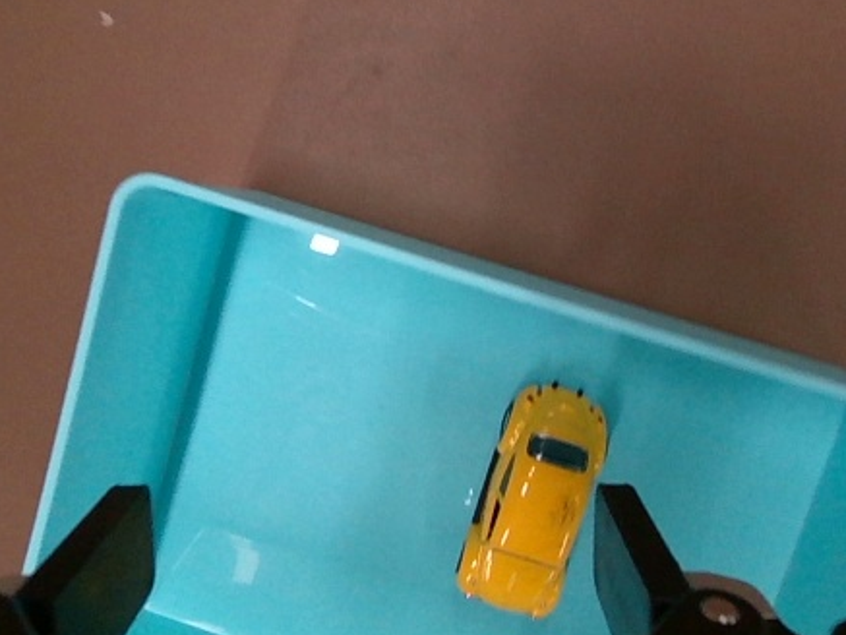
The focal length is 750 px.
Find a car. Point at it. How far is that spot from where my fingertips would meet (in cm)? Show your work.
Where the fingertips would meet: pixel (375, 499), depth ~ 16.4 cm
Car: pixel (533, 523), depth ~ 29.2 cm
Forward = object depth - fingertip depth = 29.2 - 16.4 = 12.8 cm
Right of the fingertips ~ 5.4 cm
Down from the fingertips ~ 5.8 cm
Total distance = sqrt(forward**2 + right**2 + down**2) = sqrt(12.8**2 + 5.4**2 + 5.8**2) = 15.1 cm
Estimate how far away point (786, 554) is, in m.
0.326
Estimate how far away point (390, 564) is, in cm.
34.1
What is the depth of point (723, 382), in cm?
32.0
